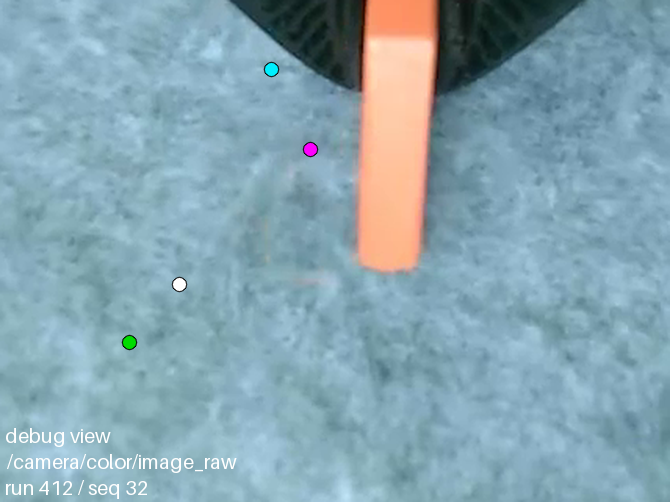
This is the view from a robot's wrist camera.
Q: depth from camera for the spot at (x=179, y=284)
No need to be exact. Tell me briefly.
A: 104 millimetres, roughly.
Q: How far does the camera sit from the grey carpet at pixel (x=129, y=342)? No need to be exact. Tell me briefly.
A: Close to 102 millimetres.
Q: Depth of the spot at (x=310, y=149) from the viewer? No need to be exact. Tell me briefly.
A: 110 millimetres.
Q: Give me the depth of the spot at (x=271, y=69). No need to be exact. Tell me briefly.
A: Roughly 113 millimetres.
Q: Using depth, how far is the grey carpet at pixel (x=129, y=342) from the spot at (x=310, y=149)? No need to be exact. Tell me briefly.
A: About 39 millimetres, straight-line.
